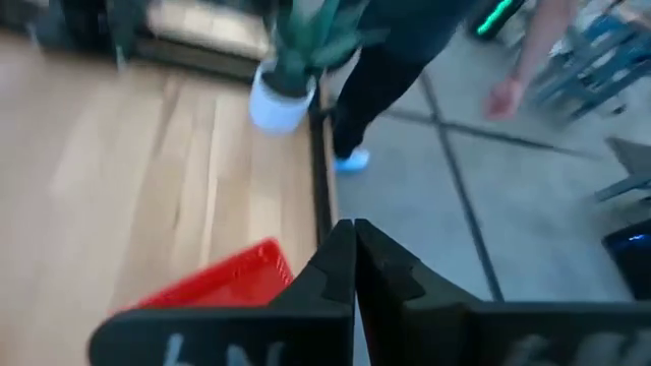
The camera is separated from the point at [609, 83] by 2.54 m.
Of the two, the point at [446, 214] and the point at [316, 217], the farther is the point at [446, 214].
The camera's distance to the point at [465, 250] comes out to 1.60 m.
